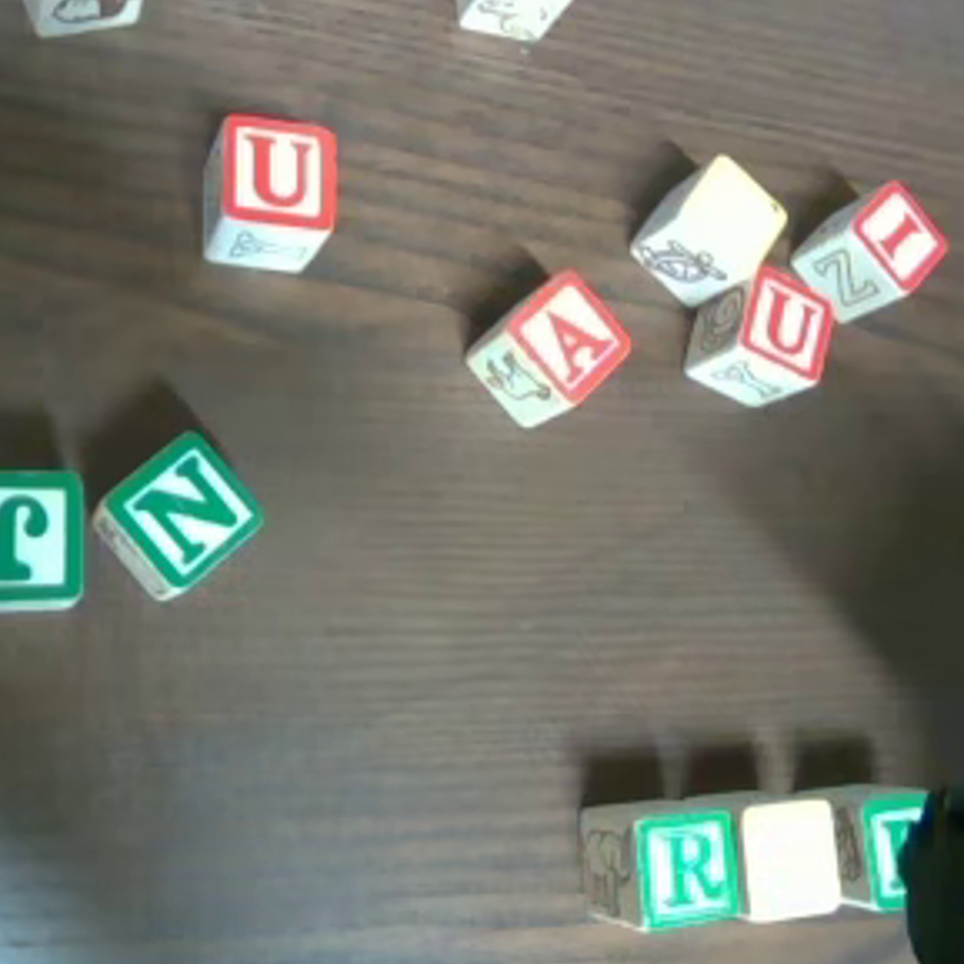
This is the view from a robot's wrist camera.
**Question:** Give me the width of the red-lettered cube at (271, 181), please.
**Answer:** 3.4 centimeters

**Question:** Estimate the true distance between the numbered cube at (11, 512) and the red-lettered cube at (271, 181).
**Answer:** 10.8 centimeters

